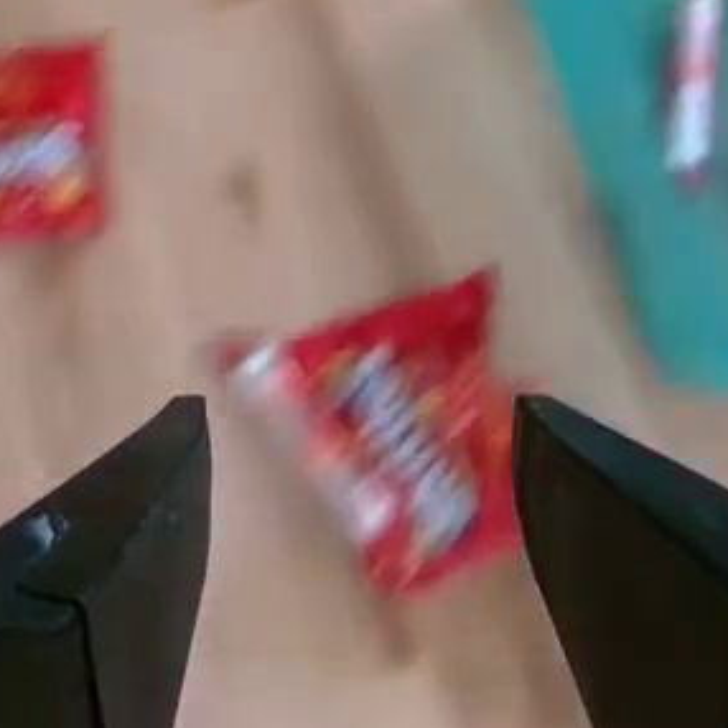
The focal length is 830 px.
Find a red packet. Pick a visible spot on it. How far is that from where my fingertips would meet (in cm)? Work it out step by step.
Where the fingertips would meet: pixel (385, 444), depth ~ 10.9 cm
Red packet: pixel (380, 454), depth ~ 23.8 cm
Ahead = object depth - fingertip depth = 23.8 - 10.9 = 12.9 cm
Right of the fingertips ~ 1.1 cm
Down from the fingertips ~ 2.5 cm
Straight-line distance = sqrt(ahead**2 + right**2 + down**2) = sqrt(12.9**2 + 1.1**2 + 2.5**2) = 13.2 cm
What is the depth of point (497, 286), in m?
0.260
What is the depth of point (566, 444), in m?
0.093
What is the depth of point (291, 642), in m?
0.236
